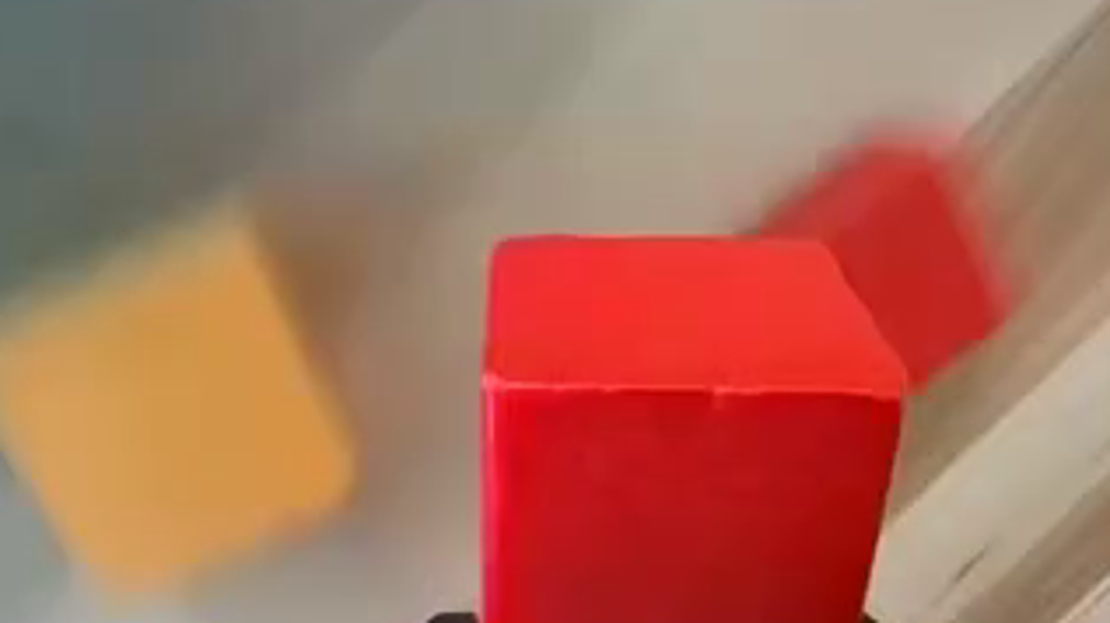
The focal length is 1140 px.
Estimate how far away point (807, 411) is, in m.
0.077
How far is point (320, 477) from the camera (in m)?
0.118
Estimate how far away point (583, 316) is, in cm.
8.5
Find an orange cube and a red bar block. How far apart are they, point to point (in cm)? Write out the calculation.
Orange cube: at (162, 393), depth ≈ 11.1 cm
Red bar block: at (681, 593), depth ≈ 8.4 cm
Gap across the image ≈ 5.0 cm
Depth gap = 11.1 - 8.4 = 2.7 cm
Total distance = √(gap across the image² + depth gap²) = √(5.0² + 2.7²) = 5.7 cm
